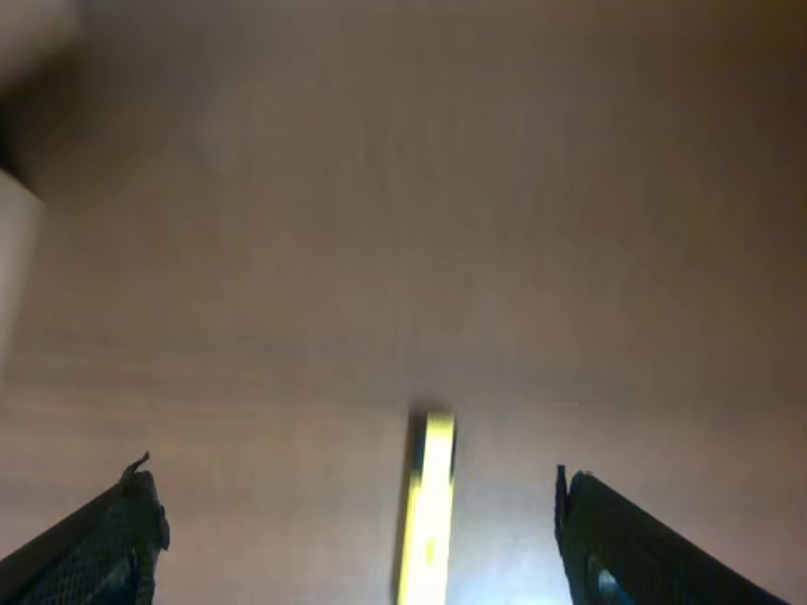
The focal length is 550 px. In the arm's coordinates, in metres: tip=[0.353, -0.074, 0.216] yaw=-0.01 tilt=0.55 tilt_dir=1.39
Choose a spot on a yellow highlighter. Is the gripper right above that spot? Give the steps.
Yellow highlighter: pixel (429, 488)
Where the gripper would land: (323, 405)
Error right in the image ≈ 0.058 m
Error up in the image ≈ -0.045 m
Image right, in the arm's axes = (cos(yaw), sin(yaw)) = (cos(-0.01), sin(-0.01)) = (1.000, -0.010)
Image up, in the arm's axes = (-sin(yaw), cos(yaw)) = (0.010, 1.000)
Move = error right * image right + error up * image up = 0.058 * (1.000, -0.010) + (-0.045) * (0.010, 1.000) = (0.058, -0.046) m
Target = tip + move = (0.353, -0.074) + (0.058, -0.046) = (0.411, -0.120) m
Distance to move = sqrt(0.058^2 + (-0.046)^2) = 0.074 m
Lined up (within 0.02 m)? 0.074 >= 0.02, so no
